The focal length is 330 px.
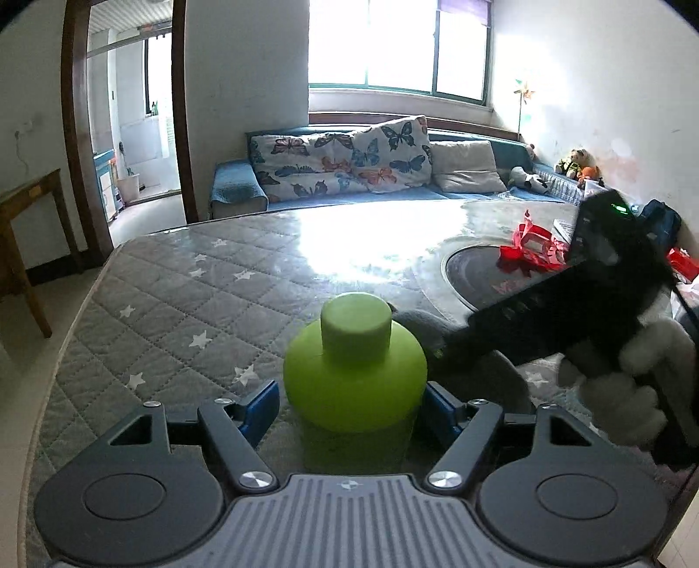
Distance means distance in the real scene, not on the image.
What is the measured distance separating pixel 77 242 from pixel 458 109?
10.412ft

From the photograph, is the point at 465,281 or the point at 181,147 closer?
the point at 465,281

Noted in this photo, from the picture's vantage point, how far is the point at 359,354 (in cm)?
9.9

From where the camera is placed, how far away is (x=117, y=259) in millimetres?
377

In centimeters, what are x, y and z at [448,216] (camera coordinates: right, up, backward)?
(16.7, 15.5, -53.3)

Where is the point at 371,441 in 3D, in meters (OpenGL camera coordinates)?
(0.007, -0.047, -0.105)

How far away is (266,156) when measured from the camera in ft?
4.789

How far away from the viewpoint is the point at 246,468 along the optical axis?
64mm

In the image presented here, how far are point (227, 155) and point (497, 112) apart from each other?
2.453m

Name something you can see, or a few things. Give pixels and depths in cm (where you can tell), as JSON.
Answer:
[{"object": "round dark glass disc", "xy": [481, 271]}, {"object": "grey star-quilted table cover", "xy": [184, 315], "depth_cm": 28.3}, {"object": "wooden side table", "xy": [35, 192]}, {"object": "cloth", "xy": [494, 376], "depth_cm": 16.5}, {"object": "lime-green bottle", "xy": [354, 376], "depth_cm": 10.1}, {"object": "sofa", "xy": [350, 175], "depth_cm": 162.9}]

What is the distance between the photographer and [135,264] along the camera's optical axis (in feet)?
1.186

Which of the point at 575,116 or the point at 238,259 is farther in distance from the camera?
the point at 575,116

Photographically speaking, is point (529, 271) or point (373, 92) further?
point (373, 92)

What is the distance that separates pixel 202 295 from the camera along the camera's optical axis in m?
0.310

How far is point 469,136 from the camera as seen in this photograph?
1.958m

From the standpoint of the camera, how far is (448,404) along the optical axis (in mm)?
102

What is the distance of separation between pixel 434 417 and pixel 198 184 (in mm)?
1889

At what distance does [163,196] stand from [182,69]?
177.2cm
